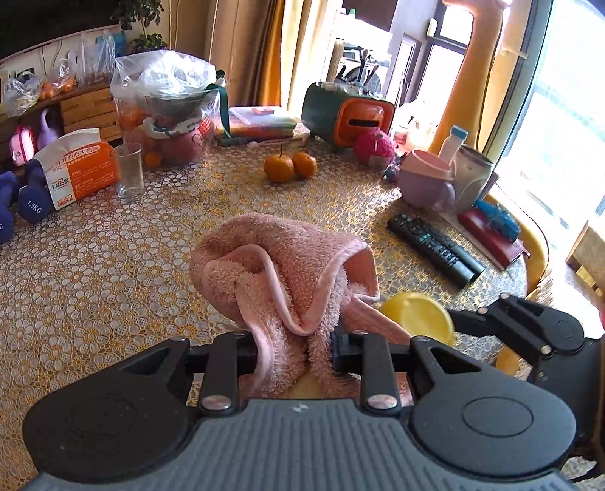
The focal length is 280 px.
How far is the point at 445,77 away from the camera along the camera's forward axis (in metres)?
2.12

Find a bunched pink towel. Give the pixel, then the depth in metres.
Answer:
(284, 272), 0.132 metres

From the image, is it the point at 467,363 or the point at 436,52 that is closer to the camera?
the point at 467,363

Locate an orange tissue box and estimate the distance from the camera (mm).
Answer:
(348, 113), 559 mm

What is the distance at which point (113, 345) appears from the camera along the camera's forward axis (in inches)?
8.63

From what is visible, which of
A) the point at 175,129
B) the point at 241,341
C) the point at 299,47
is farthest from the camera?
the point at 299,47

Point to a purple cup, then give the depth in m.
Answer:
[425, 185], 0.450 m

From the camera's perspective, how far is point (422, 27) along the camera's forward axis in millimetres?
1838

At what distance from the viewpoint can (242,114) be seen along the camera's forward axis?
597 mm

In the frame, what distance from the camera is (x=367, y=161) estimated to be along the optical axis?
23.28 inches

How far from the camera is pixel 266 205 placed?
1.393 feet

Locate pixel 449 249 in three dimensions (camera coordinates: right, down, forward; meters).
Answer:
(0.235, -0.003, 0.401)

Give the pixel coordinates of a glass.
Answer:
[129, 175]

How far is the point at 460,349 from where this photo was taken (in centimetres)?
28.8

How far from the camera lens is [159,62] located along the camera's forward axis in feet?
1.02

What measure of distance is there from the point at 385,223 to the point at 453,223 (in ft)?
0.56

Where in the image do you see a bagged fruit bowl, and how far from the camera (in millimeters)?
[166, 113], 399 millimeters

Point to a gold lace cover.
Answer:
[95,272]

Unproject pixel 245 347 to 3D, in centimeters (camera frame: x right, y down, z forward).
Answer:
(-1.9, 3.4, 9.7)

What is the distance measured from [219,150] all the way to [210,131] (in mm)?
49

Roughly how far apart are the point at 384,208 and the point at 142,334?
422 mm

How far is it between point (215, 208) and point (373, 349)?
0.36m

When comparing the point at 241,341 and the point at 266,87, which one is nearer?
the point at 241,341
